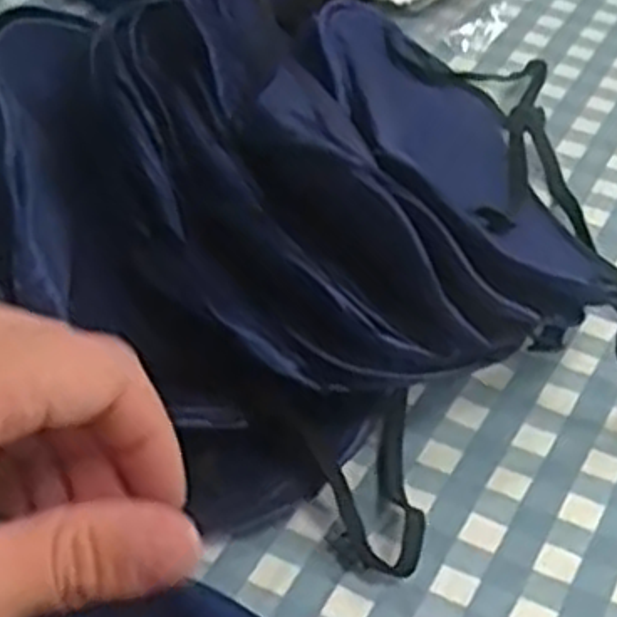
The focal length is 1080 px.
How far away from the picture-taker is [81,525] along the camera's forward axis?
0.745 ft

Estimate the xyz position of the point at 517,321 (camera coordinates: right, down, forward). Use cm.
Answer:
(5.1, 0.3, 26.2)

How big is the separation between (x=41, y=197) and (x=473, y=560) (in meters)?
0.160

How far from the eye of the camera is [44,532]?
223 millimetres

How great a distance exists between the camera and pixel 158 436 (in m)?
0.251

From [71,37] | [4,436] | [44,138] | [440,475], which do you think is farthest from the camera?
[71,37]

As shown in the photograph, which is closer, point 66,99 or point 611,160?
point 66,99

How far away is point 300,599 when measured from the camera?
0.843ft

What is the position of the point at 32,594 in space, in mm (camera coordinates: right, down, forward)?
(-56, 58, 219)

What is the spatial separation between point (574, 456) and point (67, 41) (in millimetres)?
219

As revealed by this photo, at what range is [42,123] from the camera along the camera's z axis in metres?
0.343

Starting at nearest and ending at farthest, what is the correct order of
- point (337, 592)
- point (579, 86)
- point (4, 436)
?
point (4, 436)
point (337, 592)
point (579, 86)

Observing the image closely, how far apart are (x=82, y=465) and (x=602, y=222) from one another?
0.686 feet

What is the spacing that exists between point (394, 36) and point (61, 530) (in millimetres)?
249

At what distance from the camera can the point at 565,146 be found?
41.3 cm

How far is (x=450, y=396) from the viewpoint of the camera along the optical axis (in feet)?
1.015

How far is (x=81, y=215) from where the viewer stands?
309 millimetres

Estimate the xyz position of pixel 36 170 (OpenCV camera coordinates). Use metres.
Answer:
(-0.081, -0.041, 0.326)

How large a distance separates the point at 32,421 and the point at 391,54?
0.738 ft

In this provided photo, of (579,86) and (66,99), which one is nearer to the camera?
(66,99)

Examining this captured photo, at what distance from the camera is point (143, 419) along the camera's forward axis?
0.808 ft

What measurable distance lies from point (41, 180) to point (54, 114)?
1.29 inches

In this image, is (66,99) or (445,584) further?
(66,99)
